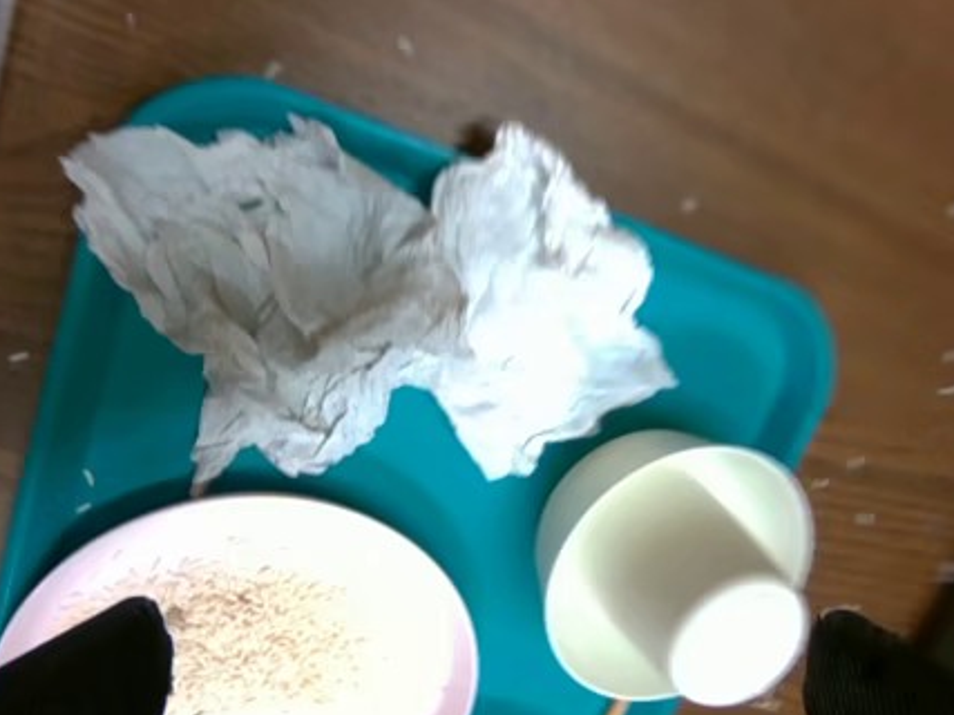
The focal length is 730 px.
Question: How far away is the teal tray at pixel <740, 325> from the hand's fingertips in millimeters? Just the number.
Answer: 254

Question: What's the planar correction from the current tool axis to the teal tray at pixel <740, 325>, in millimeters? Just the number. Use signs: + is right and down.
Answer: [109, 45]

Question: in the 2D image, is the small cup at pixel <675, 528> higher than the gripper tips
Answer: yes

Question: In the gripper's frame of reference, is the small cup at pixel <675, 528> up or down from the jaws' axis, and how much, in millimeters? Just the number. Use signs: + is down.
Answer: 100

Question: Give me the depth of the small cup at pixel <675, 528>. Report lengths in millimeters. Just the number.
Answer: 277

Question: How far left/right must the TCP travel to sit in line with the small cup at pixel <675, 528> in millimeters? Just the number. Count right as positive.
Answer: 71

